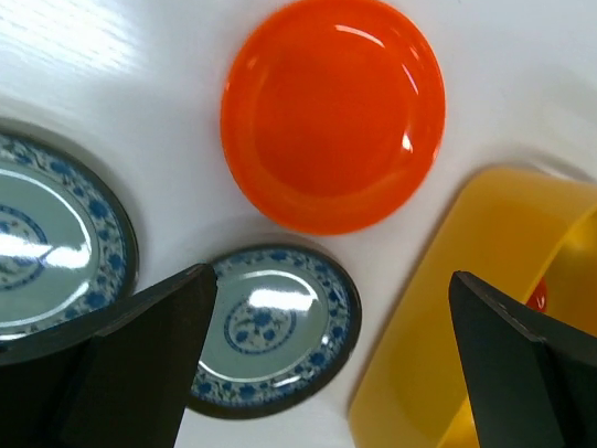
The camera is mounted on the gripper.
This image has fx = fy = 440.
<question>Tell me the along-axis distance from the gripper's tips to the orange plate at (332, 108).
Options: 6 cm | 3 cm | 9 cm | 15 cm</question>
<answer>15 cm</answer>
